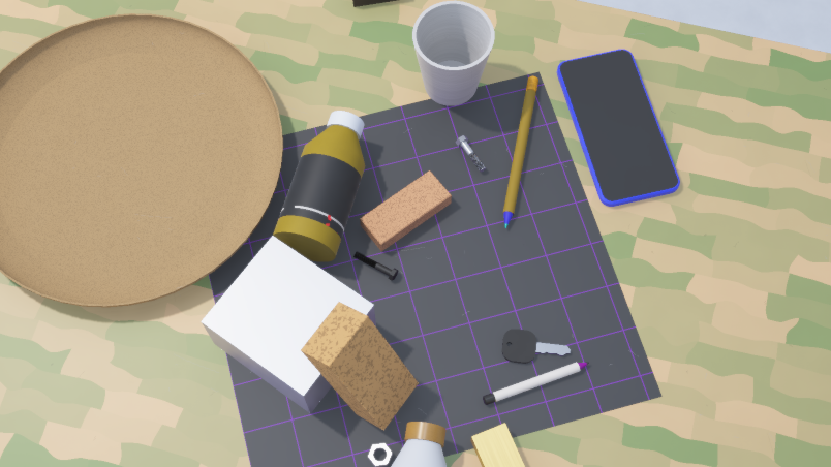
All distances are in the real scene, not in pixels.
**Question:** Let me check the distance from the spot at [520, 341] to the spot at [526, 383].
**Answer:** 36 mm

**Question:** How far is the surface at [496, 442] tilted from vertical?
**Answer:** 90°

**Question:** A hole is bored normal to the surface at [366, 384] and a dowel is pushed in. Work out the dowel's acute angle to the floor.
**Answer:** 27°

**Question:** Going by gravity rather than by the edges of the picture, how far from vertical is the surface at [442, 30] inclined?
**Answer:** 8°

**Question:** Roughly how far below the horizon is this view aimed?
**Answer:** 67°

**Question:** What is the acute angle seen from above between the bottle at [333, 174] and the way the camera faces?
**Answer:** 16°

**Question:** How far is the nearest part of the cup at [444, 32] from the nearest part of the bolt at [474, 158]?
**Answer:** 33 mm

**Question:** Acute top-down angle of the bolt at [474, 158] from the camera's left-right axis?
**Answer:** 58°

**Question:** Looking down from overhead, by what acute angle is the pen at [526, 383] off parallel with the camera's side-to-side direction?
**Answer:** 20°

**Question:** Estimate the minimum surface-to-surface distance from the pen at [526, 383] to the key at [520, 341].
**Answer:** 9 mm

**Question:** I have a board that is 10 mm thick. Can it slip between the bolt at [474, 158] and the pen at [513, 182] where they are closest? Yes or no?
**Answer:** yes

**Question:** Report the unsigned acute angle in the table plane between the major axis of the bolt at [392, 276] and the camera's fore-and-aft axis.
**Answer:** 60°

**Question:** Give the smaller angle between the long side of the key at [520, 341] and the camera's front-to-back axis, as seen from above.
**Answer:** 83°

